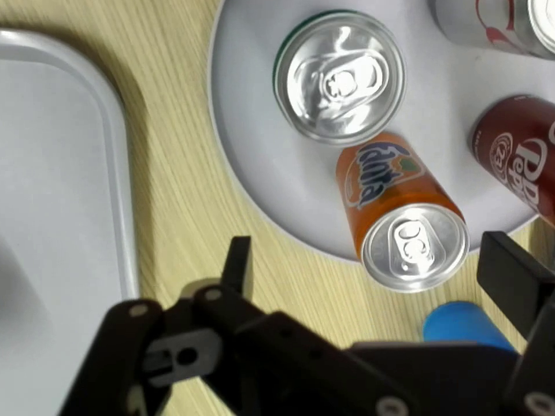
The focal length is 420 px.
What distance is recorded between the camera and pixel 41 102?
11.06 inches

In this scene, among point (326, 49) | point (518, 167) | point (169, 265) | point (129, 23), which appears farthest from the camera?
point (169, 265)

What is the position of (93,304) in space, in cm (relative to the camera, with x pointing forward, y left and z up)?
(35.9, 15.4, -8.1)

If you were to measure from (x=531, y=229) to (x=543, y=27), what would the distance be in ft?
0.69

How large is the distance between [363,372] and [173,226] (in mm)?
269

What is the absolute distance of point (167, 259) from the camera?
0.34 m

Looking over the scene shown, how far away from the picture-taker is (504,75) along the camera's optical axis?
0.27m

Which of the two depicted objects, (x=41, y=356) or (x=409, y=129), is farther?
(x=41, y=356)

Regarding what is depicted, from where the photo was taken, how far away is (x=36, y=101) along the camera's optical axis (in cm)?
28.1

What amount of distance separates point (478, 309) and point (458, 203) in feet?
0.34

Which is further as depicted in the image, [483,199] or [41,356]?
[41,356]

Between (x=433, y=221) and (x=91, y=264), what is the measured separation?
0.27m

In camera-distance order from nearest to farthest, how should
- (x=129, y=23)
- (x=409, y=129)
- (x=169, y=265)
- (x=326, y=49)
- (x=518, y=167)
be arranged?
(x=326, y=49) → (x=518, y=167) → (x=129, y=23) → (x=409, y=129) → (x=169, y=265)

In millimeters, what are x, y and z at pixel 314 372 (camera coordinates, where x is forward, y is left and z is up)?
(78, -7, -30)

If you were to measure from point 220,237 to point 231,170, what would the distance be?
0.07 metres

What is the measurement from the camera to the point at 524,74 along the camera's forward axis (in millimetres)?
269

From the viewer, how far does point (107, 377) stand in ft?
0.28

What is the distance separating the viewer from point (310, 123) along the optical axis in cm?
19.9

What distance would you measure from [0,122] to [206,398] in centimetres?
29.9

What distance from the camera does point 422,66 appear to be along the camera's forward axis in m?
0.27

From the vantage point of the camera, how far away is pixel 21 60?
0.27m

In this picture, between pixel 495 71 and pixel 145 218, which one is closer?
pixel 495 71

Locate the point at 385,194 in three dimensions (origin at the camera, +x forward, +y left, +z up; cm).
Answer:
(21.2, -5.5, 0.7)
